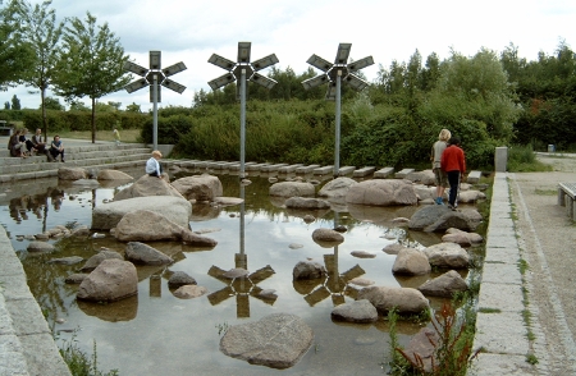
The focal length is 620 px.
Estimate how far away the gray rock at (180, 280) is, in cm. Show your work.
Edges: (168, 285), (195, 279)
Real size ≈ 32.1 cm
Apparent size = sqrt((195 - 168)^2 + (285 - 279)^2) = 28 px
Depth = focal length * real size / apparent size = 620 * 32.1 / 28 = 710.8 cm
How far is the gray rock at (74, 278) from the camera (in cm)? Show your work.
Edges: (64, 281), (88, 273)
Real size ≈ 29.1 cm
Apparent size = sqrt((88 - 64)^2 + (281 - 273)^2) = 25 px
Depth = focal length * real size / apparent size = 620 * 29.1 / 25 = 721.7 cm
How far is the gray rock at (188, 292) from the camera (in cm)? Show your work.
Edges: (173, 292), (207, 292)
Real size ≈ 38.0 cm
Apparent size = 207 - 173 = 34 px
Depth = focal length * real size / apparent size = 620 * 38.0 / 34 = 692.9 cm
